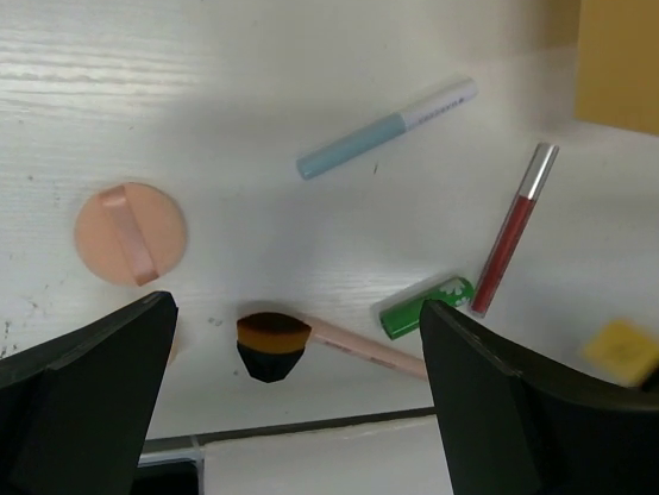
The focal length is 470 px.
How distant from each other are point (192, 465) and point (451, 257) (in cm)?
23.2

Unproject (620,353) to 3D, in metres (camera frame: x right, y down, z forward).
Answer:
(0.120, 0.044, 0.195)

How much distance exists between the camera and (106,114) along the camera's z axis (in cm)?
24.5

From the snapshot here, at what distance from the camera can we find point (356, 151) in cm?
28.6

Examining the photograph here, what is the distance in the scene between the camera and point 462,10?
29.0cm

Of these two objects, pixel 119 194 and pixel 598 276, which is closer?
pixel 119 194

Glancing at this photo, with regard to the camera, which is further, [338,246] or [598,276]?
[598,276]

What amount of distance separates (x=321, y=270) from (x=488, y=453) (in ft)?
0.724

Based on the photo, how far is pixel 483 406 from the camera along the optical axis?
94 mm

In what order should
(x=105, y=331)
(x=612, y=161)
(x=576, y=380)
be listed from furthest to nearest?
(x=612, y=161), (x=105, y=331), (x=576, y=380)

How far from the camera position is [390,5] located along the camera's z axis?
27.6cm

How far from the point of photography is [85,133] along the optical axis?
244mm

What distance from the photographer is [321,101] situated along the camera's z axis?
0.913ft

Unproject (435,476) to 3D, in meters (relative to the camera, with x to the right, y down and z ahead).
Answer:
(0.088, 0.190, 0.386)

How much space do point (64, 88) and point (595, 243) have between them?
381mm

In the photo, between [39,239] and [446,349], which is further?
[39,239]

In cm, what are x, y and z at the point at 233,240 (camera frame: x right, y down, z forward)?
(-5.9, -0.4, 28.5)

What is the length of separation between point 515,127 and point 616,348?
0.177 meters

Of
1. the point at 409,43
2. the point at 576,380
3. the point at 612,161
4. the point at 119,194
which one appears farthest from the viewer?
the point at 612,161

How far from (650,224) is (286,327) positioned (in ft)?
1.022

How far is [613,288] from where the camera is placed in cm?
39.3

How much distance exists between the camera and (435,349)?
132 millimetres

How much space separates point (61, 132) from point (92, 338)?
184mm
